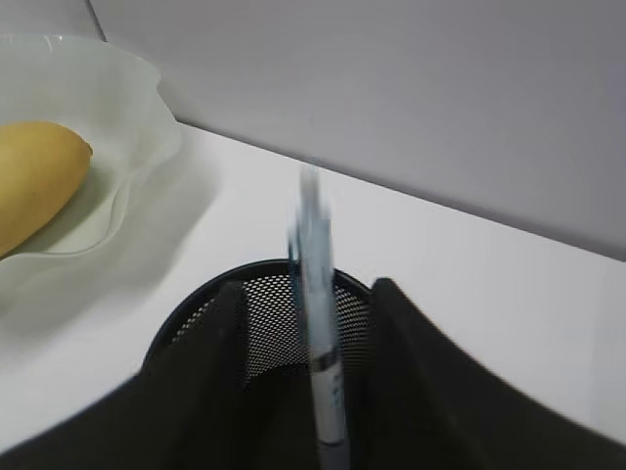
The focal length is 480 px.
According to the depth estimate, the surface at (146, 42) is 32 cm from the camera.
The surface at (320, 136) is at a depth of 32 cm.
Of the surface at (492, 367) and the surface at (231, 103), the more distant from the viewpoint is the surface at (231, 103).
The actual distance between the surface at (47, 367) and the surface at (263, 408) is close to 11 cm.
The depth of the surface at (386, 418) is 10 cm.
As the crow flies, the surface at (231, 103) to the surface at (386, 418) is 26 cm.
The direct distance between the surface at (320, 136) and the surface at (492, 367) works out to 17 cm.
